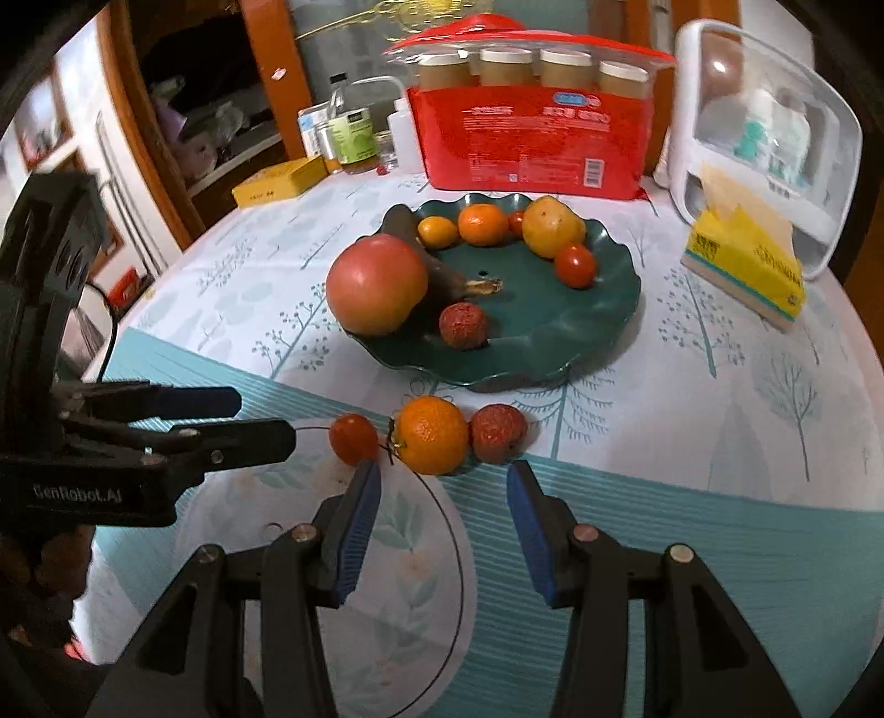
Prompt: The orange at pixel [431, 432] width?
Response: 3.7 centimeters

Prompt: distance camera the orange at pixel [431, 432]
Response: 15.7 centimeters

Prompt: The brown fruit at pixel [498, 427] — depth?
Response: 16.2 centimeters

